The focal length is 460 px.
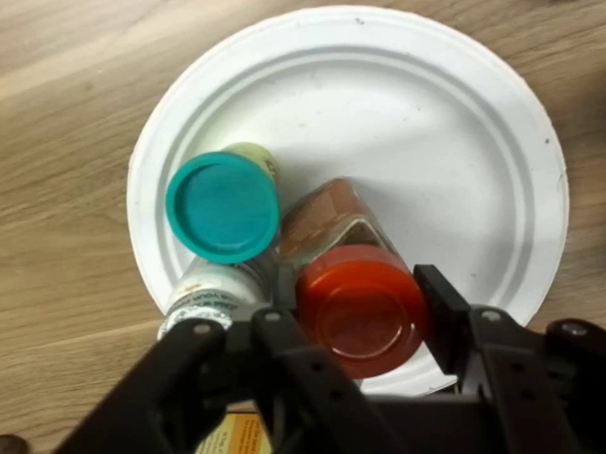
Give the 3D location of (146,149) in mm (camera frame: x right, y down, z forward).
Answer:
(-79, -39, 228)

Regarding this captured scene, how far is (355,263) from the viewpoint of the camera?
0.150m

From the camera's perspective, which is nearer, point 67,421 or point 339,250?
point 339,250

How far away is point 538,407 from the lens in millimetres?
87

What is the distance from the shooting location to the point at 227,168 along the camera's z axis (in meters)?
0.192

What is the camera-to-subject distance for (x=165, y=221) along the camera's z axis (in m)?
0.250

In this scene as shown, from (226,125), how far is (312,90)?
4.7 centimetres

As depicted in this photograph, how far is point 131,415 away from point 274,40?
16.7cm

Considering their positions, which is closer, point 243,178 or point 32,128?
point 243,178

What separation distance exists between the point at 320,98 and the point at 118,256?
0.506 feet

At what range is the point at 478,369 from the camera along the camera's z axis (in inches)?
4.21

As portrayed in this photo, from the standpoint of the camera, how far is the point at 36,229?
0.901ft

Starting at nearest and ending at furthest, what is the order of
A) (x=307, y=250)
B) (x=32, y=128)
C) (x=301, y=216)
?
(x=307, y=250)
(x=301, y=216)
(x=32, y=128)

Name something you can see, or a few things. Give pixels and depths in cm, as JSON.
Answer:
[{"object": "round white plate", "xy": [433, 158], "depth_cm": 23.5}]

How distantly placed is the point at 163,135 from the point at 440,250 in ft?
0.513

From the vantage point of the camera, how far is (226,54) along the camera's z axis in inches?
8.14

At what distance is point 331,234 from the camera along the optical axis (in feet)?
0.583

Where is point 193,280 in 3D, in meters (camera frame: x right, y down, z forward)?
(-0.050, 0.024, 0.207)
